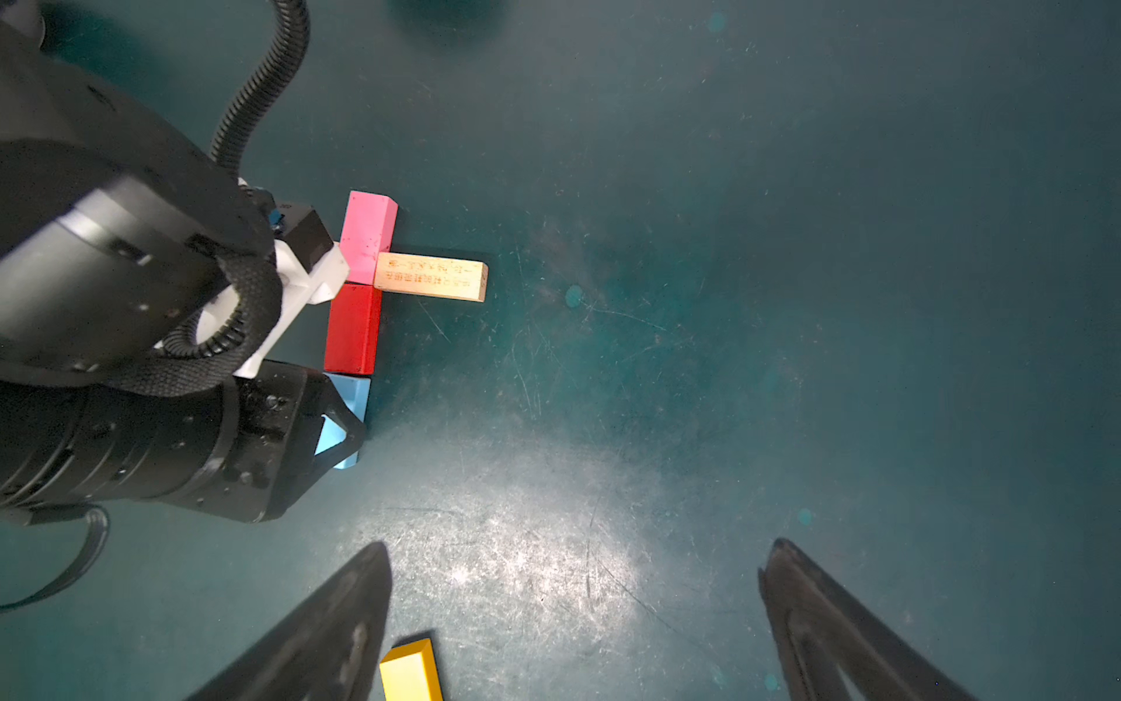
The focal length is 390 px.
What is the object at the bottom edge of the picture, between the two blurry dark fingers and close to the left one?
A yellow block

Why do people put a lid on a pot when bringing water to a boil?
A lid traps heat and steam, so the water boils sooner.

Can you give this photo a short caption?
Robot arm beside colored blocks on a dark green table

What's your best estimate of how long the pink block at <366, 237> is? A rough figure will do.
0.06 m

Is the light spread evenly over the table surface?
No, there is a bright glare on the lower middle of the table, while other parts are darker.

